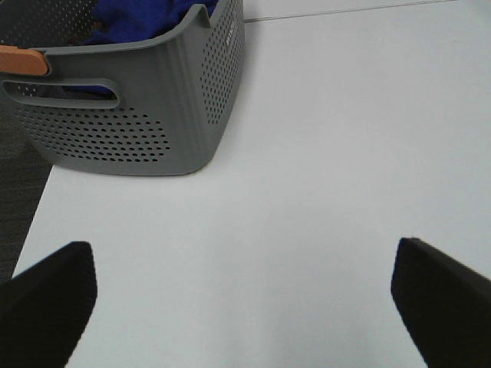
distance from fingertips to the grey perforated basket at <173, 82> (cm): 26.9
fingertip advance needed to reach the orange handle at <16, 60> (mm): 242
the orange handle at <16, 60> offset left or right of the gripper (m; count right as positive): -0.193
